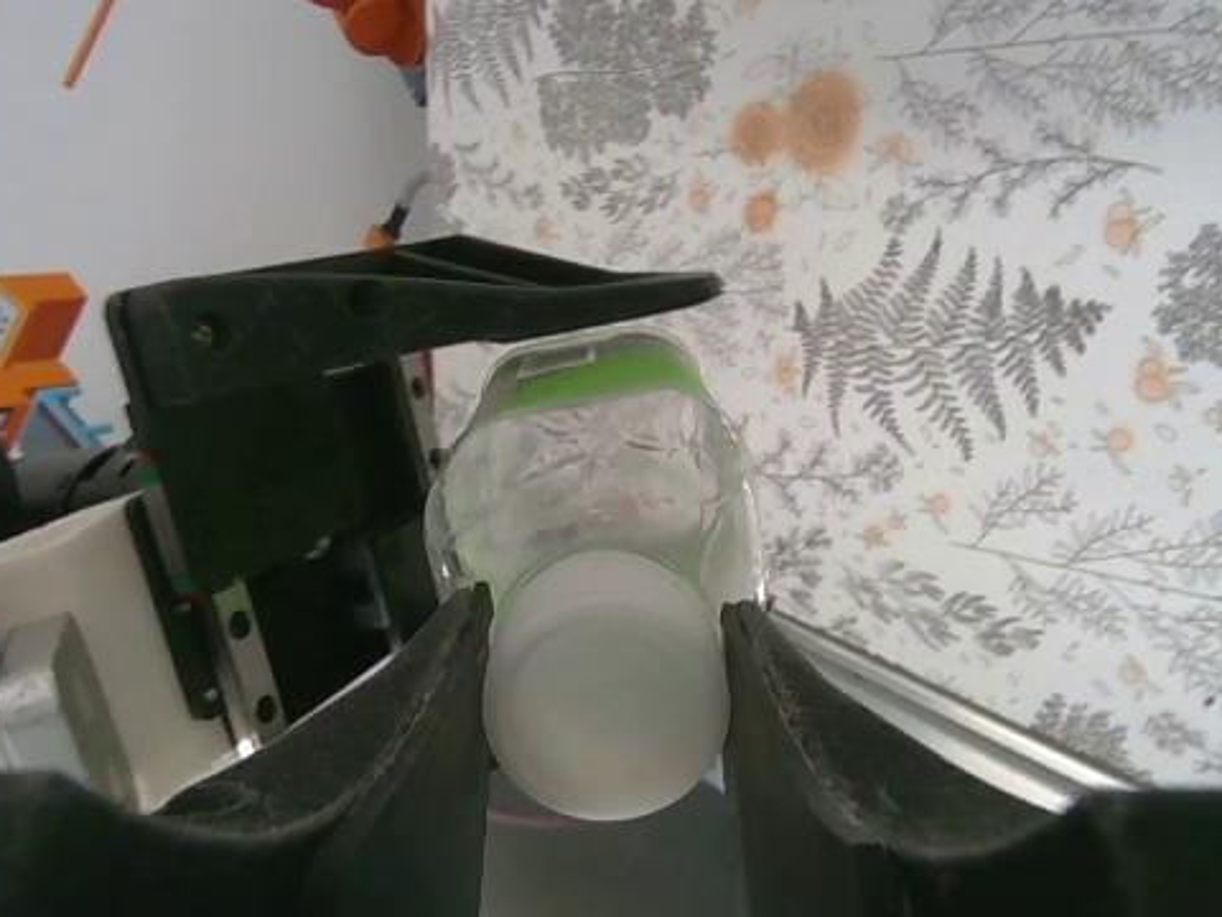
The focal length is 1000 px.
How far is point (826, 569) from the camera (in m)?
0.523
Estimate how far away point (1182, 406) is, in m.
0.374
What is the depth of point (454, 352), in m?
0.769
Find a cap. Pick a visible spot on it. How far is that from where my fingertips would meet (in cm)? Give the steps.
Where the fingertips would meet: pixel (611, 614), depth ~ 14.9 cm
Cap: pixel (604, 706), depth ~ 12.7 cm
Forward = object depth - fingertip depth = 12.7 - 14.9 = -2.2 cm
Right of the fingertips ~ -0.1 cm
Down from the fingertips ~ 0.9 cm
Distance = sqrt(forward**2 + right**2 + down**2) = sqrt((-2.2)**2 + (-0.1)**2 + 0.9**2) = 2.4 cm
